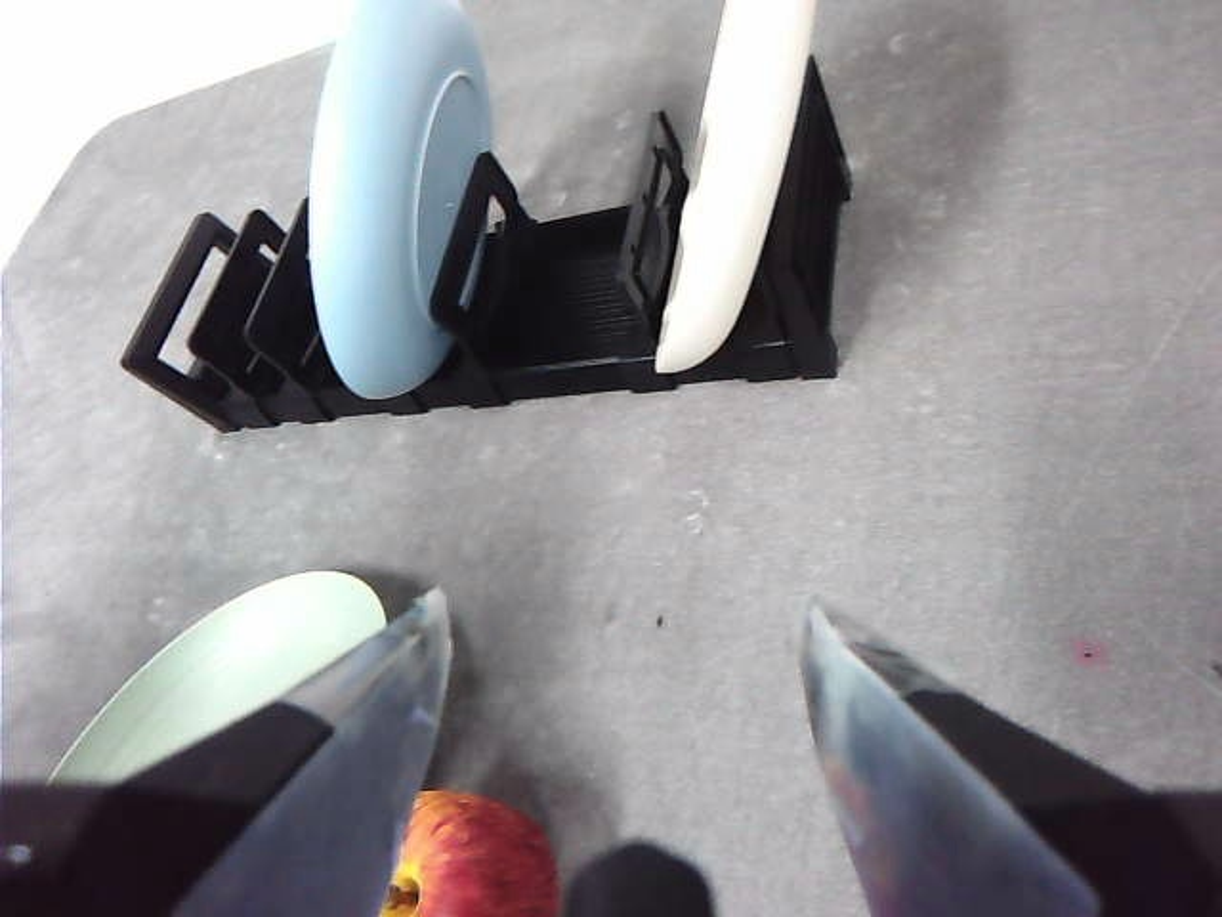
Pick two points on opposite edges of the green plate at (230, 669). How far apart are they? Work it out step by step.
Actual size ≈ 18.1 cm
Opposite edges: (54, 774), (361, 581)
Apparent size = √((361 - 54)² + (774 - 581)²) = 363 px
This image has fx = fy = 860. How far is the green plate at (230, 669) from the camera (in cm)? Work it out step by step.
Distance from the camera = focal length · actual size / apparent size = 860 · 18.1 / 363 = 42.9 cm
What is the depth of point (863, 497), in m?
0.350
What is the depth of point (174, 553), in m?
0.520
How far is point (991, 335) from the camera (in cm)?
36.0
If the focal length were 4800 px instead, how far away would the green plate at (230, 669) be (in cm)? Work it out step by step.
Distance from the camera = focal length · actual size / apparent size = 4800 · 18.1 / 363 = 239.3 cm
